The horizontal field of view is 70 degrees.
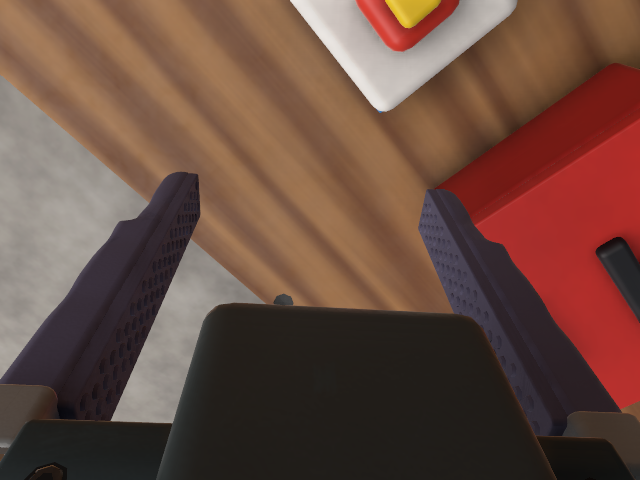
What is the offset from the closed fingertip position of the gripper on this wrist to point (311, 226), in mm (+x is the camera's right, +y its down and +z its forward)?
(-6, 0, 322)

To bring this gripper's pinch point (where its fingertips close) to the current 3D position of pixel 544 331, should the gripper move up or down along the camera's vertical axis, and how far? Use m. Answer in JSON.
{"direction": "down", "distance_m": 0.034}

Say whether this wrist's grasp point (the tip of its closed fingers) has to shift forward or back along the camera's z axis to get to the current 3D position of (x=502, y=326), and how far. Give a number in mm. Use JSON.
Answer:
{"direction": "back", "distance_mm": 66}

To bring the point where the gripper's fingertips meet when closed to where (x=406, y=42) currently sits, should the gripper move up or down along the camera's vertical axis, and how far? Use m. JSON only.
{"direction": "up", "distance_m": 0.123}

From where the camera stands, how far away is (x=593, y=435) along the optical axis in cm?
7.6

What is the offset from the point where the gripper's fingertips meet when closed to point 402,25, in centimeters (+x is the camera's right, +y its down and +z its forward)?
(5.7, -12.7, 13.5)

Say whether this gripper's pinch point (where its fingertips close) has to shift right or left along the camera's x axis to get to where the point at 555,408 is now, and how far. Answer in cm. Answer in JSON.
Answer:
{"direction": "right", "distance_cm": 4.5}

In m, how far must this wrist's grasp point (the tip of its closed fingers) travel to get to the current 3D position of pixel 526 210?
0.262

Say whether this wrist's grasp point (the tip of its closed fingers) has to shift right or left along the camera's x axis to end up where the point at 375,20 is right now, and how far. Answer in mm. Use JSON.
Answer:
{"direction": "right", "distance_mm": 41}

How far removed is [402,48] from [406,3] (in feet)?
0.114

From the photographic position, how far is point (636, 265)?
0.385 meters

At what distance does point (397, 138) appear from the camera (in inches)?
17.40

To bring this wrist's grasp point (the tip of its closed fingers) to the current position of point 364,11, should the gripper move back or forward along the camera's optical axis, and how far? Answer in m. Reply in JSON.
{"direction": "forward", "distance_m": 0.145}

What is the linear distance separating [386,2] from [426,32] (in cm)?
3.9

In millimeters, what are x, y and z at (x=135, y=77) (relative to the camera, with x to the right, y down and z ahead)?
(-165, -145, 411)

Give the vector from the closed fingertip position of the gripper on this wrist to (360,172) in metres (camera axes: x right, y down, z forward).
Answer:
(0.043, -0.054, 0.291)

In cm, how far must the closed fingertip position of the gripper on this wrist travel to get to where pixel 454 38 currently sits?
24.3

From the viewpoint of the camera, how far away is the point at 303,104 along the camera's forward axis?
42.5cm

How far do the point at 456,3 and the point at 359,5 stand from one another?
6.5 cm

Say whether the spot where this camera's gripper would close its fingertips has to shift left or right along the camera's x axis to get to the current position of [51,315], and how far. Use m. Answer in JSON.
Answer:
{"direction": "left", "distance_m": 0.051}
